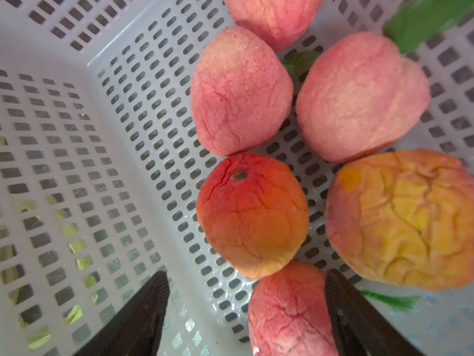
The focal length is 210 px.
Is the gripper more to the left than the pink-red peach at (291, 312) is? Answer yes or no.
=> yes
